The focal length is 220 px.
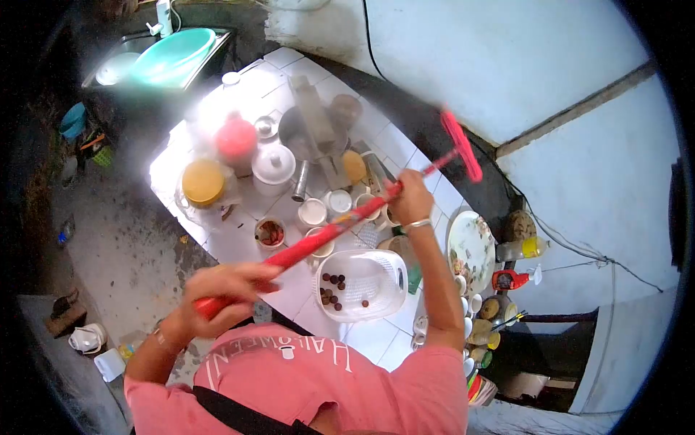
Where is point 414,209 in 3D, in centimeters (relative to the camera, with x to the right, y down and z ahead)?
(12.2, -1.1, 38.2)

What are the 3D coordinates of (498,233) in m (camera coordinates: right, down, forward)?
(0.745, 0.091, 0.898)

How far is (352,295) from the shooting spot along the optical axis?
22.80 inches

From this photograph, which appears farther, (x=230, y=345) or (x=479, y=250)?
(x=479, y=250)

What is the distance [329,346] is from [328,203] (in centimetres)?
35.0

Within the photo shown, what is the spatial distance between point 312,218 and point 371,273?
0.24 metres

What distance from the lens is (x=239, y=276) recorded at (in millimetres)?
188

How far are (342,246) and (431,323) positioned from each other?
1.072 ft

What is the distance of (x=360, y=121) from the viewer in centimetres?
72.7

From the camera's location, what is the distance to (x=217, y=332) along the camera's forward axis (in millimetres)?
171

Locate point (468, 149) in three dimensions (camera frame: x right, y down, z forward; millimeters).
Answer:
(503, -269, 788)

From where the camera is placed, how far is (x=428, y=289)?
0.37 metres

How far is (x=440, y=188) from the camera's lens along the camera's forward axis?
82.4 centimetres

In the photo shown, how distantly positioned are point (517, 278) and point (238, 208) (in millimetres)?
1056

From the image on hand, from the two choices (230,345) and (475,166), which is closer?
(230,345)

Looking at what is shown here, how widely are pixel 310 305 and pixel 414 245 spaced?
32.1 cm

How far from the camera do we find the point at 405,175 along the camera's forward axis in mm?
408

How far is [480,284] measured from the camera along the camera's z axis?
2.542 feet

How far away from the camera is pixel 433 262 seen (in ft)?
1.20

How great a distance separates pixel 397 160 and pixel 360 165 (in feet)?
0.69
